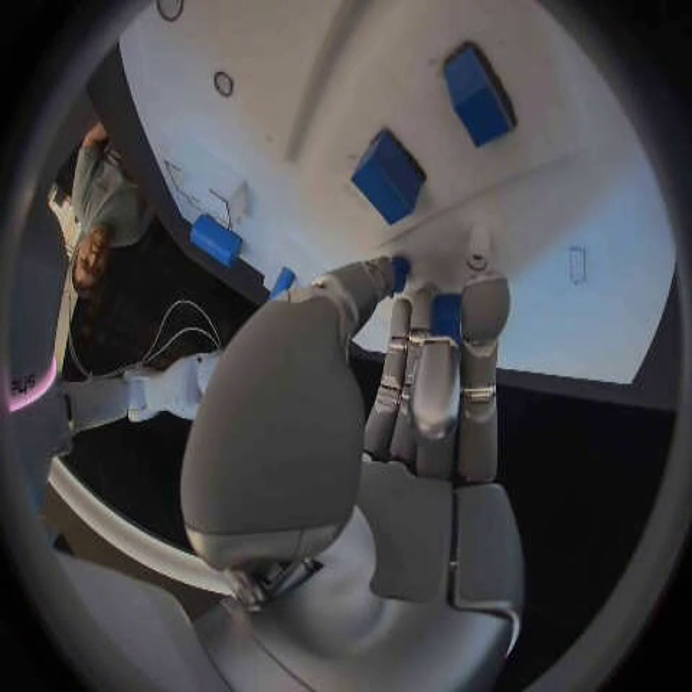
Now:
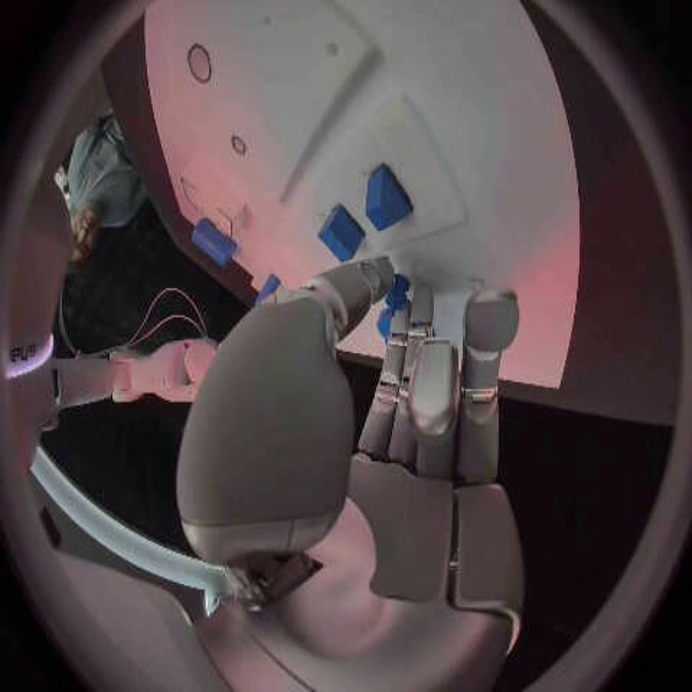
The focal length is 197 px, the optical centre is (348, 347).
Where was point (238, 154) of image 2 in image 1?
[224, 99]
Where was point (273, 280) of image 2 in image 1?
[286, 275]
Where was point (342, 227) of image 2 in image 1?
[392, 161]
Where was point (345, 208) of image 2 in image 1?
[393, 133]
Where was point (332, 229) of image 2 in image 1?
[378, 164]
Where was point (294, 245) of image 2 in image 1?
[311, 222]
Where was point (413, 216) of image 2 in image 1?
[510, 140]
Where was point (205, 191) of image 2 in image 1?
[194, 173]
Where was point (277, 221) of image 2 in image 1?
[286, 190]
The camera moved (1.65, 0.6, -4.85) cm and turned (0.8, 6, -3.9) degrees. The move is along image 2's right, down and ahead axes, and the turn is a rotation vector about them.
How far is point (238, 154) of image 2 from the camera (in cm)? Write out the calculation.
Same point in image 1: (224, 99)
Lens distortion: too large to triangulate
Depth by eye ≈ 9.9 cm
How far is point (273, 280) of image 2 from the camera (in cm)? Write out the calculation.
Same point in image 1: (286, 275)
Lens distortion: too large to triangulate
Depth by eye ≈ 24.1 cm
